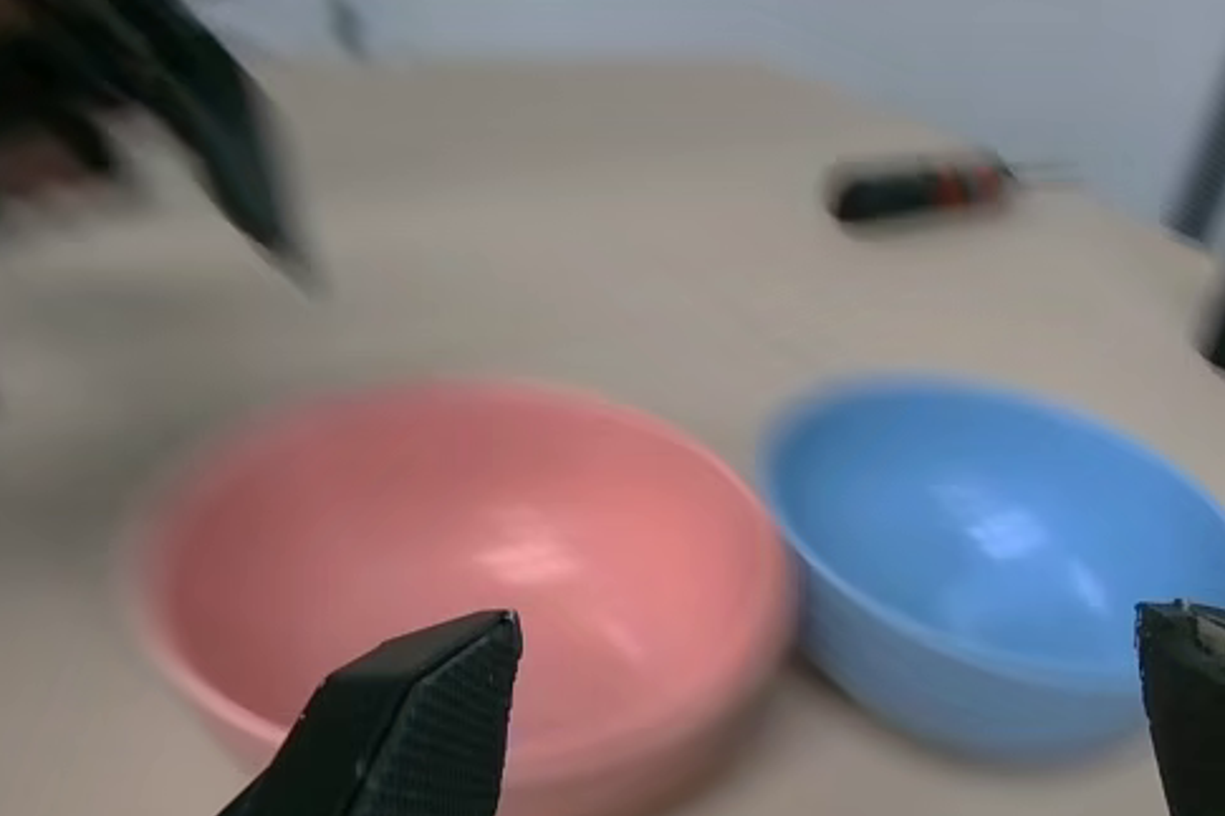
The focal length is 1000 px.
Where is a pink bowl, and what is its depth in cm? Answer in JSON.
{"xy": [640, 658], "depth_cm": 26.5}
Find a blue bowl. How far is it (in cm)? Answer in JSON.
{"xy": [983, 536], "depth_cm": 31.6}
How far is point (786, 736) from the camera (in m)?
0.25
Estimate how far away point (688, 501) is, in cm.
27.1
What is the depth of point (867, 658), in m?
0.23
